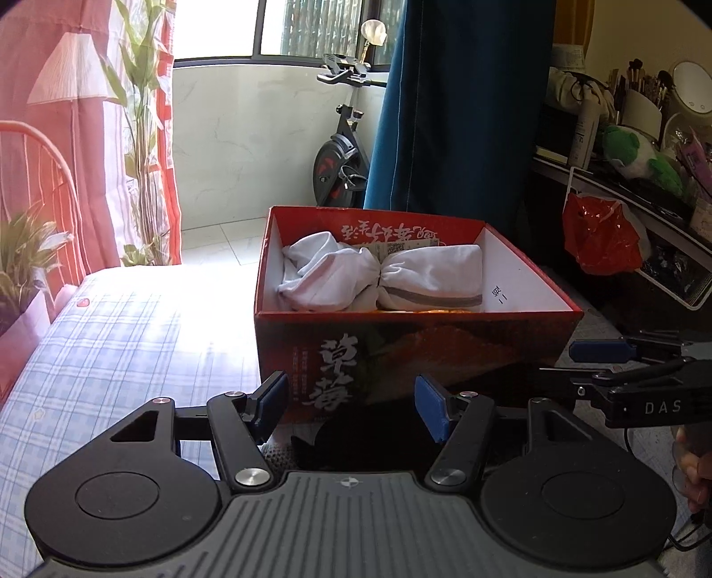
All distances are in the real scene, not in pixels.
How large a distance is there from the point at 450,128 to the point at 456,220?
0.18m

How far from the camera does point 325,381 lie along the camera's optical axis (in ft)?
0.86

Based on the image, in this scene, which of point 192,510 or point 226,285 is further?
point 226,285

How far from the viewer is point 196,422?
0.283ft

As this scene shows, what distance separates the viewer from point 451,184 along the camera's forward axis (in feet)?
1.78

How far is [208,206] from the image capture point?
184.1 cm

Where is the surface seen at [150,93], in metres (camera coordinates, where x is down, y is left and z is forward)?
(-0.507, 0.490, 0.585)

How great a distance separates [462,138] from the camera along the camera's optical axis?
19.33 inches

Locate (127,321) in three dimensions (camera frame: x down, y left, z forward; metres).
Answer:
(0.028, 0.299, 0.374)

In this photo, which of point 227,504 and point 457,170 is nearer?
point 227,504

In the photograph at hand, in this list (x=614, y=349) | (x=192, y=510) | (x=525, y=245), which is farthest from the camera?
(x=525, y=245)

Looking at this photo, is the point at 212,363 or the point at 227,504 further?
the point at 212,363

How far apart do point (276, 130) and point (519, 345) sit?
6.431ft

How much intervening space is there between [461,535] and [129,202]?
0.80 metres

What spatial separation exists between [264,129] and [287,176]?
1.138 feet

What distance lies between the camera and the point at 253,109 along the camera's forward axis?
166.4cm

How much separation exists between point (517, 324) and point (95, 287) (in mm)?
583

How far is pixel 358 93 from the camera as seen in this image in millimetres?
1618

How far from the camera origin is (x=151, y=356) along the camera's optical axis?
13.11 inches

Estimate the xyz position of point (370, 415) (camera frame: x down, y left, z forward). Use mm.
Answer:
(100, -17, 278)

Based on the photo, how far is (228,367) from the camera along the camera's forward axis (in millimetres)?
340

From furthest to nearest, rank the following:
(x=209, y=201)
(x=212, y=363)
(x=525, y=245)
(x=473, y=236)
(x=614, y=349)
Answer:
(x=209, y=201), (x=525, y=245), (x=473, y=236), (x=212, y=363), (x=614, y=349)

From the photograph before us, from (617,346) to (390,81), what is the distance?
499 millimetres
